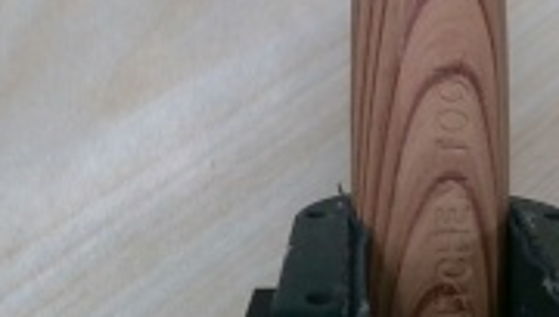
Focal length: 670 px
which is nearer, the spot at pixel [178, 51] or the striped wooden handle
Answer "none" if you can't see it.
The striped wooden handle
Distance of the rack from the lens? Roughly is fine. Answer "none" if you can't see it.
none
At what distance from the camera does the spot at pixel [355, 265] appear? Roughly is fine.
Roughly 8 centimetres
